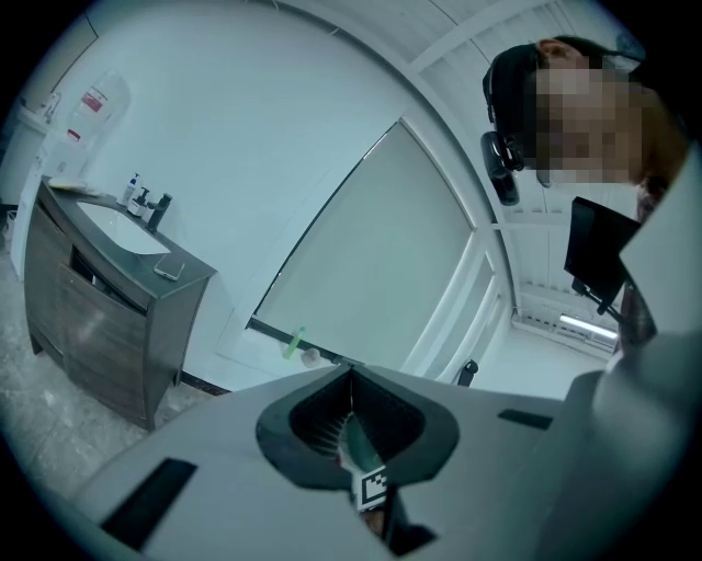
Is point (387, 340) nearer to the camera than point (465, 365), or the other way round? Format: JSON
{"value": "point (387, 340)"}

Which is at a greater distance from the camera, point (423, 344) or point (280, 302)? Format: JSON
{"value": "point (423, 344)"}

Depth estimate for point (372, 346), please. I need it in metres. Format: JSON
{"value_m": 1.44}

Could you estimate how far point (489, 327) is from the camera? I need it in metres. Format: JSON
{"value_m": 2.53}

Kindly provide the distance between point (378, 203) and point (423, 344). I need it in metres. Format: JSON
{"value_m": 1.50}

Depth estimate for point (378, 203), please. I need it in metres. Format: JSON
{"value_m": 1.20}

